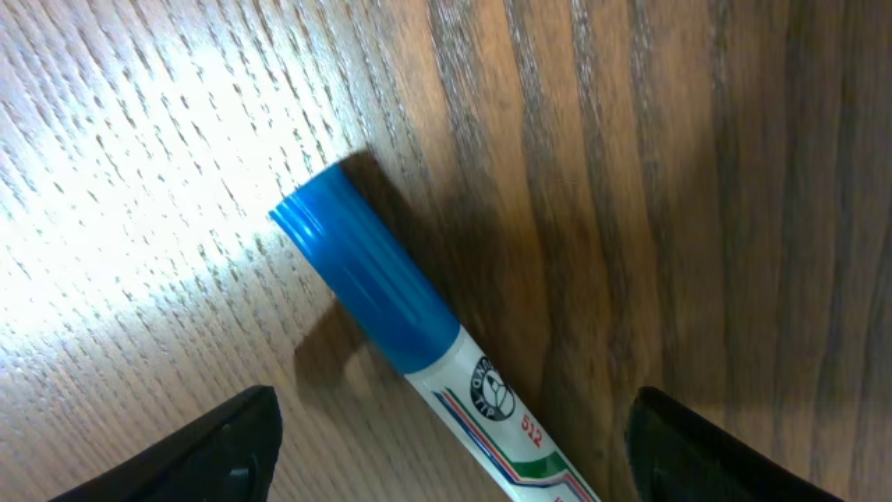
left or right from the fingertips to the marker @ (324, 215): Left.
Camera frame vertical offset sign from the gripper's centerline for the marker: Up.
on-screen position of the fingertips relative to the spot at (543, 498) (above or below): Above.
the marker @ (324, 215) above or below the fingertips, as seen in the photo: Above.
